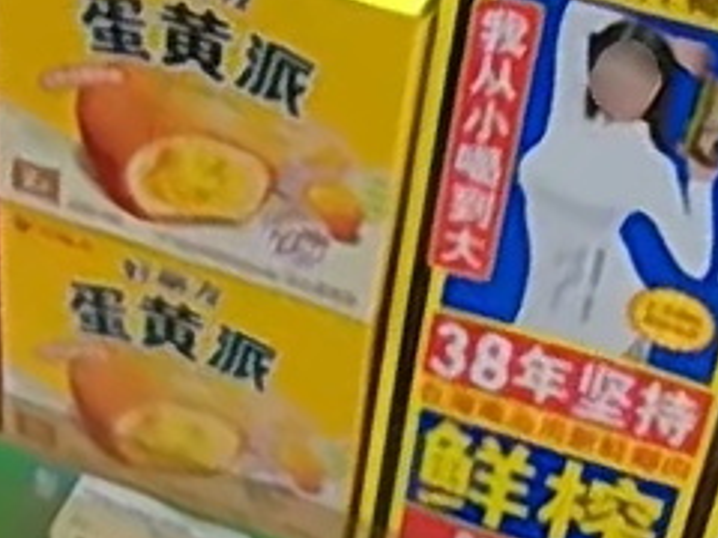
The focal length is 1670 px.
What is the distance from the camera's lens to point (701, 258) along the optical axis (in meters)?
0.375

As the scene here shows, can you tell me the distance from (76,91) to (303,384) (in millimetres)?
95

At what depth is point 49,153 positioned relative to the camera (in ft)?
1.379

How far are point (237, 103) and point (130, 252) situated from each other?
0.202 ft

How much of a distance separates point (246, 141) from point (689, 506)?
14.0 centimetres

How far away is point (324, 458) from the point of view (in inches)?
17.41

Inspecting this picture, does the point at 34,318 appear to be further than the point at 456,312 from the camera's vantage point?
Yes

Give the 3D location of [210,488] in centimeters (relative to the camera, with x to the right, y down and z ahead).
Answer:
(-4.1, 6.1, 46.6)

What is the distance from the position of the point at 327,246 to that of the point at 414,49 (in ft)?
0.194

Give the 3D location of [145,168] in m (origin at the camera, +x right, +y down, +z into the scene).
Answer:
(-0.053, -0.025, 0.410)

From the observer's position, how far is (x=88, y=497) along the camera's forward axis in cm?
47.9

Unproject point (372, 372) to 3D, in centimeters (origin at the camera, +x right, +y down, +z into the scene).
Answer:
(0.3, 2.6, 42.0)

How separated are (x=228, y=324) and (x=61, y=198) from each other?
0.175ft

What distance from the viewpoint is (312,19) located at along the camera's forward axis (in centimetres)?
37.0

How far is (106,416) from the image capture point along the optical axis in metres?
0.465

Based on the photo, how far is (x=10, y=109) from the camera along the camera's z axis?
0.417 metres

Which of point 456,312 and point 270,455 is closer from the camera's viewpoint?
point 456,312

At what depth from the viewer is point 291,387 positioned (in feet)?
1.423

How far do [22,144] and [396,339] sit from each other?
0.106 meters

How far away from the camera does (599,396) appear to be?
403mm
